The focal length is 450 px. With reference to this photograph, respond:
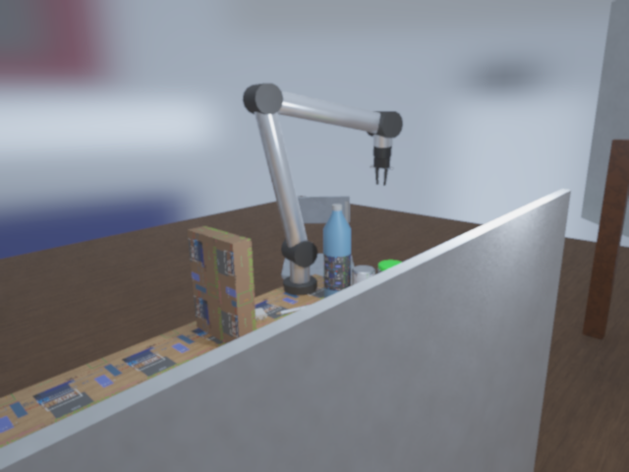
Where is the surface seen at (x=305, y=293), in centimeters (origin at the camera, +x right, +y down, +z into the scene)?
(-3.1, 19.2, 152.1)

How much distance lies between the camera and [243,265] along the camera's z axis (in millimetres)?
1133

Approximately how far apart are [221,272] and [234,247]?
0.10 m

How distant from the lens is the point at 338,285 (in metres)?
1.45

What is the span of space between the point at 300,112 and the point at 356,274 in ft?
1.73

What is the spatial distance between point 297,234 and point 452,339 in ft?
2.74

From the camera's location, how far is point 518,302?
0.93m

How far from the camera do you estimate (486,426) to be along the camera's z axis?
2.977ft

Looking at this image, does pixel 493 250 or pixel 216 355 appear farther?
pixel 493 250

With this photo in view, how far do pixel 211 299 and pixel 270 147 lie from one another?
0.49 m

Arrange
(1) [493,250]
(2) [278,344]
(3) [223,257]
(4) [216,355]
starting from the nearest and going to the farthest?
(4) [216,355], (2) [278,344], (1) [493,250], (3) [223,257]

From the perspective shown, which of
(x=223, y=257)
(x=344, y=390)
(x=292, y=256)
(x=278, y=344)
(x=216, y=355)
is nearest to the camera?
(x=216, y=355)

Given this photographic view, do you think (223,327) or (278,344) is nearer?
(278,344)

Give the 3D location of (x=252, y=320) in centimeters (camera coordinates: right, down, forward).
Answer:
(-16.3, 21.9, 118.7)

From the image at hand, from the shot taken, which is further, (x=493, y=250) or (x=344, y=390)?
(x=493, y=250)

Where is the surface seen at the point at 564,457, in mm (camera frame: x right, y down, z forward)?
(1029, 911, 1871)

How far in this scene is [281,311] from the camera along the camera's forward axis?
138.7 centimetres

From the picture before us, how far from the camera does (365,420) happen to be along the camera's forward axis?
0.56 metres

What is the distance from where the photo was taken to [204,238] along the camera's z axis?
1.18m

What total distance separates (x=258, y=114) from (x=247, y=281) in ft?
1.68

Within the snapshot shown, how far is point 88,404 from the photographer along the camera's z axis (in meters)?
0.97

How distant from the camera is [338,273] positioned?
56.57 inches

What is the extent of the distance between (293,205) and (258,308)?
0.34 meters
